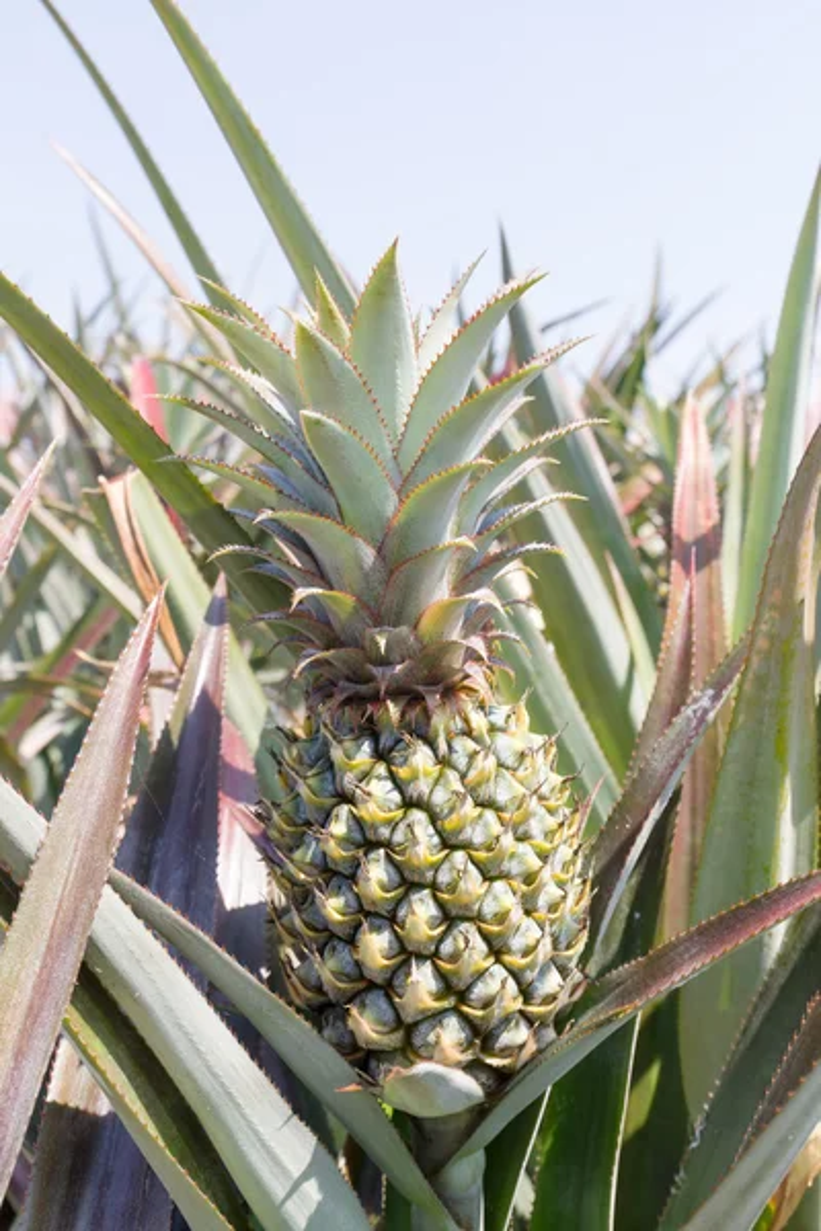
The distance between the lens and the reddish leaf @ x=700, y=649 is 776mm.
The distance between the lens and the pineapple crown @ x=382, y=485 is 595mm.
The distance between the lens and the spot at pixel x=382, y=1022 is 561mm.
Checking the spot at pixel x=210, y=717 against the long pointed leaf @ x=290, y=1043, the one with less depth is the long pointed leaf @ x=290, y=1043.
The unripe pineapple @ x=409, y=690 lies at roughly 590mm from the camera.
The depth of the spot at pixel x=727, y=1010 is 681mm.
The camera depth at the spot at pixel x=370, y=1041 is 560mm.
The estimated distance from the unripe pineapple @ x=409, y=690 to the pineapple crown @ x=382, y=485 is 82mm.
